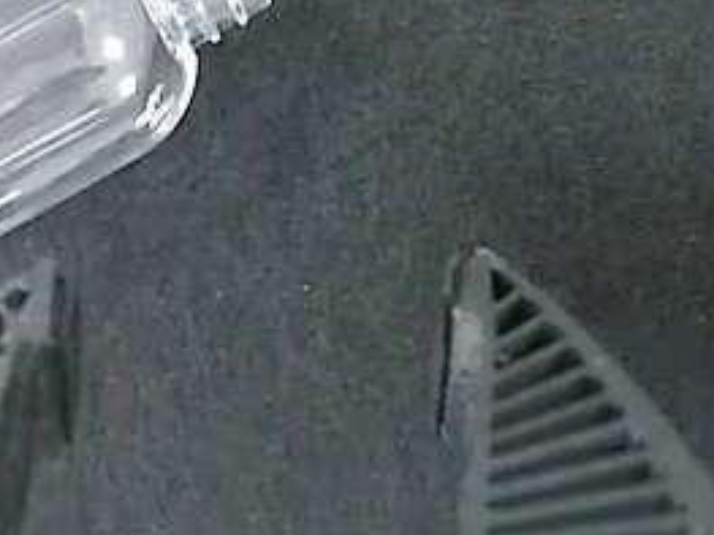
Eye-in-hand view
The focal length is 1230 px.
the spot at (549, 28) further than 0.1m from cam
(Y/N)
Y.

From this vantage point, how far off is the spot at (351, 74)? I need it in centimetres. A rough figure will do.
Roughly 23cm.

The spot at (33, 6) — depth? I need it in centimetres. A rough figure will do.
Roughly 20cm.

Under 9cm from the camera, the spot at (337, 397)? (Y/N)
N.

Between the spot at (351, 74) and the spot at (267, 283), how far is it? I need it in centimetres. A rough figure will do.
Roughly 4cm.

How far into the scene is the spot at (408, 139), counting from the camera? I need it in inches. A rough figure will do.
Roughly 9in.

